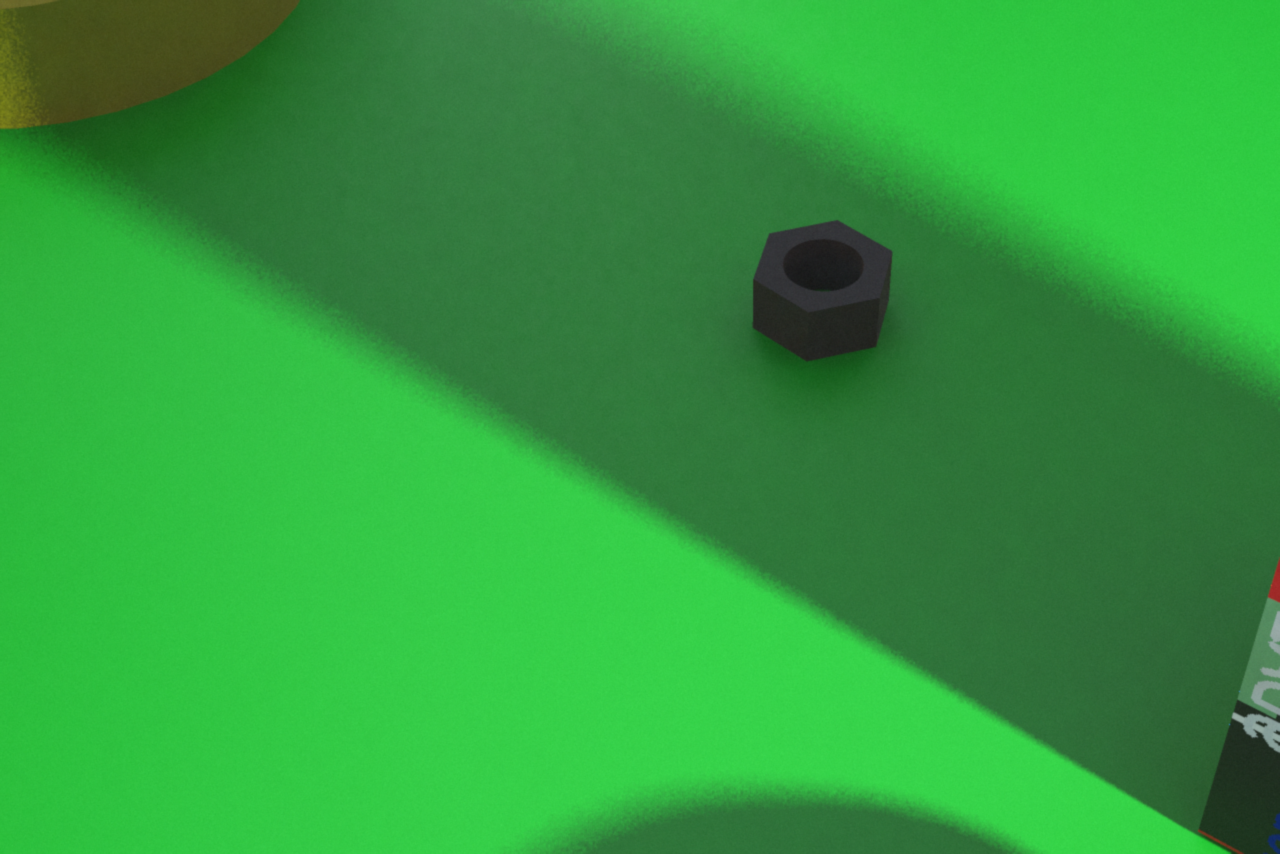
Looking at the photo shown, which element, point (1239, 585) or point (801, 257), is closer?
point (1239, 585)

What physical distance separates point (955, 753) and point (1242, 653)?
0.042 meters

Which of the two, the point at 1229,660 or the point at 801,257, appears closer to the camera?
the point at 1229,660

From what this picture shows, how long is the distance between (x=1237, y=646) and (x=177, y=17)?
0.683 ft

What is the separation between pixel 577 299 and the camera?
0.307 meters

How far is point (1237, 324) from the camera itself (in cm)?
29.8

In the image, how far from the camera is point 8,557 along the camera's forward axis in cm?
27.2

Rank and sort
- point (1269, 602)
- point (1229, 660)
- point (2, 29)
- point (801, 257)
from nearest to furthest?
point (1269, 602) → point (1229, 660) → point (801, 257) → point (2, 29)

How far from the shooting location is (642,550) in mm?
269

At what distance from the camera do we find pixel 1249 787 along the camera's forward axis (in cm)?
22.3

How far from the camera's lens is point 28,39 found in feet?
1.093

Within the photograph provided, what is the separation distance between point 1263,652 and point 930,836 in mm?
49

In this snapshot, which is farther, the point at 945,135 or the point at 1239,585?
the point at 945,135

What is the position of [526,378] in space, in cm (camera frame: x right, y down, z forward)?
(-1.7, -0.7, 29.5)

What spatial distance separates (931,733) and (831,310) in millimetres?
71

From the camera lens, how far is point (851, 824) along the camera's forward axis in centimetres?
23.7

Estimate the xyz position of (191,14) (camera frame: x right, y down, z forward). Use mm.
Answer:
(-79, -73, 345)

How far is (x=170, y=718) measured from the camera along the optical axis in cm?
25.2

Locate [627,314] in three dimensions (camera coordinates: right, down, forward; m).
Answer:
(-0.002, -0.018, 0.304)

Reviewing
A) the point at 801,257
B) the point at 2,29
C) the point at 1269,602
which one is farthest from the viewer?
the point at 2,29

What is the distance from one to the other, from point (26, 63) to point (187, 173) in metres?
0.034

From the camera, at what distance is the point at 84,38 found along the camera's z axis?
33.6 centimetres
